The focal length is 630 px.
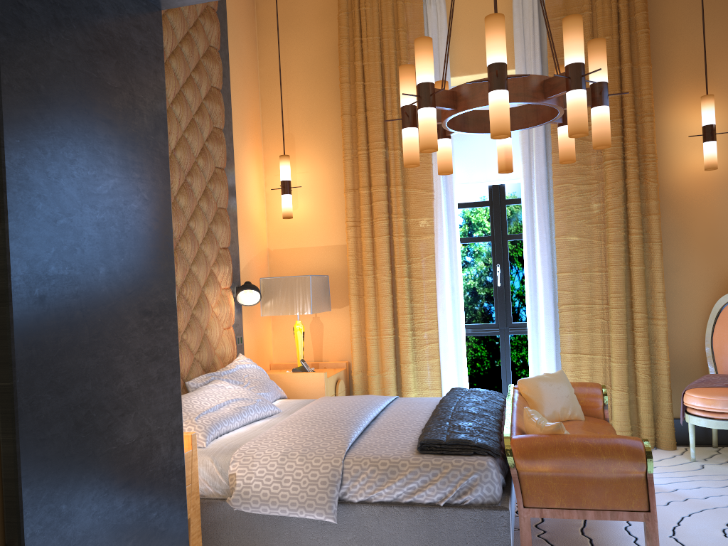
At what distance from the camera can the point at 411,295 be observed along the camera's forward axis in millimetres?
5145

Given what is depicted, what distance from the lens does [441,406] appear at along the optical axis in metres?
3.62

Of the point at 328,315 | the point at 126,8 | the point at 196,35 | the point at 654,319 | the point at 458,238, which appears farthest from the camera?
the point at 328,315

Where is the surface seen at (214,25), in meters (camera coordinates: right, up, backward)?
(-1.08, 1.88, -4.56)

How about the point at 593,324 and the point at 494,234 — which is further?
the point at 494,234

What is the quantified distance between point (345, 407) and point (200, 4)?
296cm

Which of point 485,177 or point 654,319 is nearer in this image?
point 654,319

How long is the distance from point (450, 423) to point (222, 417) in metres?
1.25

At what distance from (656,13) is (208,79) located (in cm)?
340

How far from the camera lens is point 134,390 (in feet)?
5.01

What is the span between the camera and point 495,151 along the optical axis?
5324 millimetres

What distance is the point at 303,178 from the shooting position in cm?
550

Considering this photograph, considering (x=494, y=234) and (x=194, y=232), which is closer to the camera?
(x=194, y=232)

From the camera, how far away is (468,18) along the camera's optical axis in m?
5.14

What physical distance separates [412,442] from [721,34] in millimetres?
3938

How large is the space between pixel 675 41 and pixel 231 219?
3.63 meters

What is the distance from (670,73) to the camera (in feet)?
15.7

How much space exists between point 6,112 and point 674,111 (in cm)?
481

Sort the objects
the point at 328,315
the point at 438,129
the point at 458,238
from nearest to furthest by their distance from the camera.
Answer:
the point at 438,129
the point at 458,238
the point at 328,315

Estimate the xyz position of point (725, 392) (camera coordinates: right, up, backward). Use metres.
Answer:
(2.37, -0.70, -4.13)

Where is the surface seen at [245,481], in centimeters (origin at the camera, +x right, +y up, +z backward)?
(-55, -91, -292)

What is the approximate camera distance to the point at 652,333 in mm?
4707

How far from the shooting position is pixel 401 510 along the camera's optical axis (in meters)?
2.81
